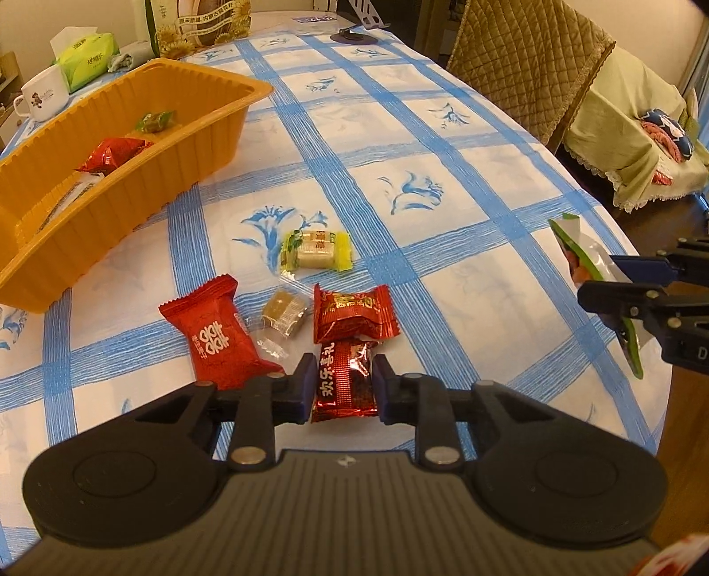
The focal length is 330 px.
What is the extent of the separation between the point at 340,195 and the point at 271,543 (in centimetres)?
23.1

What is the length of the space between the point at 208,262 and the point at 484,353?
18.2 cm

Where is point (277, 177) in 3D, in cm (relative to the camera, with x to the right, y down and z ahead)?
(-5.5, -8.2, 25.1)

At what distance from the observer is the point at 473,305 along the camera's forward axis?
0.201 metres

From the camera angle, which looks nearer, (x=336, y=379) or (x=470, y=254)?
(x=336, y=379)

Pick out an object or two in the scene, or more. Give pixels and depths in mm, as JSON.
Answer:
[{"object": "bright red candy", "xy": [220, 335], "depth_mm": 150}, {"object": "green sweet", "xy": [155, 121], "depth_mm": 276}, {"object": "small brown sweet", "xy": [284, 313], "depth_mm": 176}, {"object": "orange tray", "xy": [177, 146], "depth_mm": 189}, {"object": "dark red candy", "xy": [344, 384], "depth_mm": 150}, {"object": "tablecloth", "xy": [443, 186], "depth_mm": 261}]

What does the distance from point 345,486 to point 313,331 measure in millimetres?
132

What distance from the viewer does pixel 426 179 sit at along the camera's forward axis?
264 mm

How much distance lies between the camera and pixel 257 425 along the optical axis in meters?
0.070

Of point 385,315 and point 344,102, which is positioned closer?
point 385,315

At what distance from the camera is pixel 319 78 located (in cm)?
36.7

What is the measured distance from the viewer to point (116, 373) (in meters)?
0.156

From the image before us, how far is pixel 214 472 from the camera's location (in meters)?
0.052

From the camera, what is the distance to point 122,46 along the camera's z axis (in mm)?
775

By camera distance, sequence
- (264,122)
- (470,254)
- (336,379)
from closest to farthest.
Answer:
(336,379)
(470,254)
(264,122)

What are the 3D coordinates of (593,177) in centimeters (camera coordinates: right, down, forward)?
(143.3, -59.3, 144.8)

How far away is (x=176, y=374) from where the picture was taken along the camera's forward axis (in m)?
0.162

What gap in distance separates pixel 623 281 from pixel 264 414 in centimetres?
18.8
